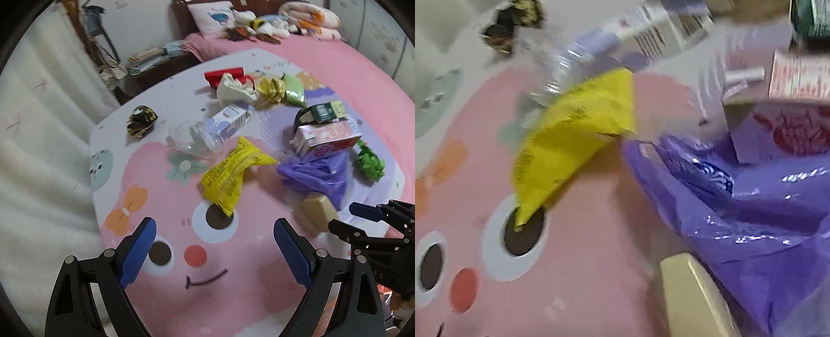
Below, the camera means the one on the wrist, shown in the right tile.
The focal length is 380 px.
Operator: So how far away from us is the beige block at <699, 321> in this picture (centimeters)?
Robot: It's roughly 14.2 centimeters from the lens.
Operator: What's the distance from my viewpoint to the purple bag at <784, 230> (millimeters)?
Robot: About 133 millimeters.
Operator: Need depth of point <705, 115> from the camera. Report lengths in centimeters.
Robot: Point <705, 115> sits about 22.6 centimeters away.
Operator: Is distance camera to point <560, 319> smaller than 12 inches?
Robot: Yes
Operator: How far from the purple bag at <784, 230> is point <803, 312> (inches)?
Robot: They're about 1.3 inches apart.
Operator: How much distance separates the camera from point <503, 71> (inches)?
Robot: Depth: 15.2 inches.
